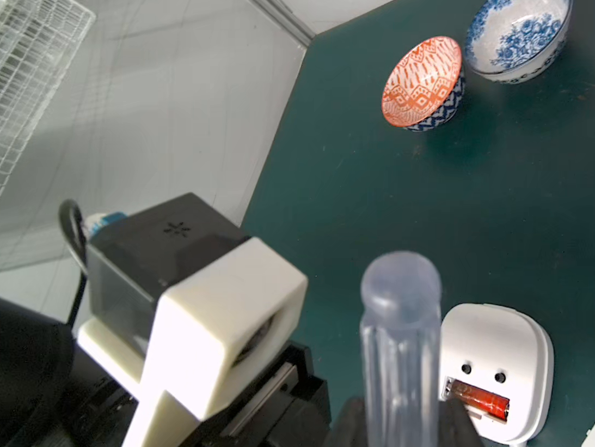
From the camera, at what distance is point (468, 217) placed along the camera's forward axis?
0.36 meters

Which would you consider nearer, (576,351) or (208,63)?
(576,351)

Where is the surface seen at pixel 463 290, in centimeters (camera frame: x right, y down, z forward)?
(16.5, 6.2, 33.8)

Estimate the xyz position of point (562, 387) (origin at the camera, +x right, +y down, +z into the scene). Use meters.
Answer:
(0.204, 0.120, 0.247)

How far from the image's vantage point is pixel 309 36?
0.82m

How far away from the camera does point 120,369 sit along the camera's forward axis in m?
0.12

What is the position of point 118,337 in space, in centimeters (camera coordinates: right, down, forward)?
(-4.8, 3.0, 12.2)

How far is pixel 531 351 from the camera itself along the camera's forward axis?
248 mm

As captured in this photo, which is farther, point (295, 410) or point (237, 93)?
point (237, 93)

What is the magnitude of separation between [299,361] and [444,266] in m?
0.26

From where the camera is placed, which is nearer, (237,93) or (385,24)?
(385,24)

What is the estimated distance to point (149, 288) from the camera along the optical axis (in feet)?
0.33

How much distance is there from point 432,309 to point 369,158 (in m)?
0.48

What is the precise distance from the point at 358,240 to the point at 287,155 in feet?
0.96

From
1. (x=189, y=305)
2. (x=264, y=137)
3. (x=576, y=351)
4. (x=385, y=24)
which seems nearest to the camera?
(x=189, y=305)

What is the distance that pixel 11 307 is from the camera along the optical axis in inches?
6.38

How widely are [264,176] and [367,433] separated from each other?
0.70m

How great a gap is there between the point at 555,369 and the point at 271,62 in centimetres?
75.7

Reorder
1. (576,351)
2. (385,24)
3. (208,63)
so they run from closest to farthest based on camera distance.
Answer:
(576,351), (385,24), (208,63)

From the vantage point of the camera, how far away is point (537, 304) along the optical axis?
0.28 metres

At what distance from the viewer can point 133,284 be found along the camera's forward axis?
0.340 ft

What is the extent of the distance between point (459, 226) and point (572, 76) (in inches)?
7.37

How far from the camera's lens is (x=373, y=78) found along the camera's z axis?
1.951 feet
